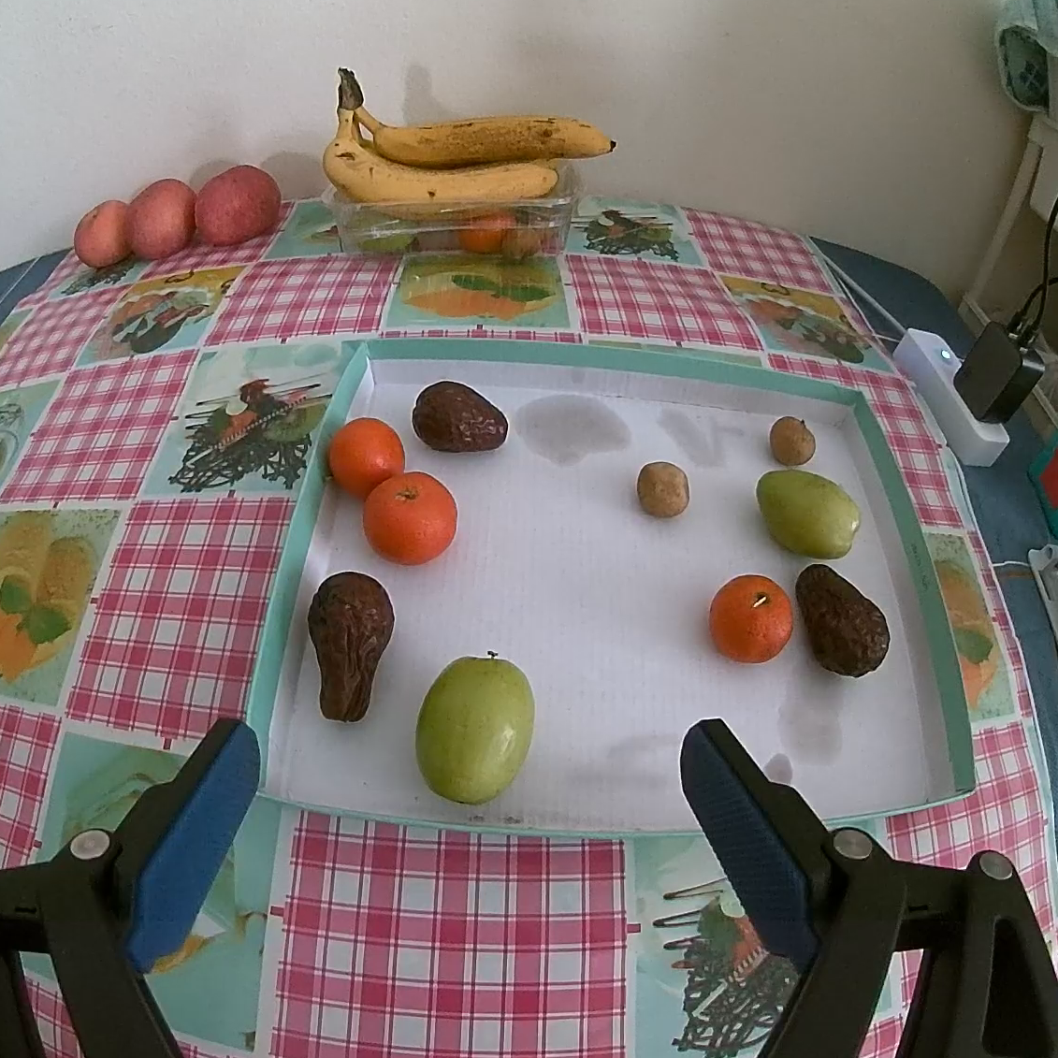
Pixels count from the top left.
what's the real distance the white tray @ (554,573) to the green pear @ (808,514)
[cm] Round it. 12 centimetres
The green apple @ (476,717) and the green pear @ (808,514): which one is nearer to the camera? the green apple
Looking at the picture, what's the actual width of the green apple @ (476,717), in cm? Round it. 4 centimetres
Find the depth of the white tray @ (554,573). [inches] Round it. 9 inches
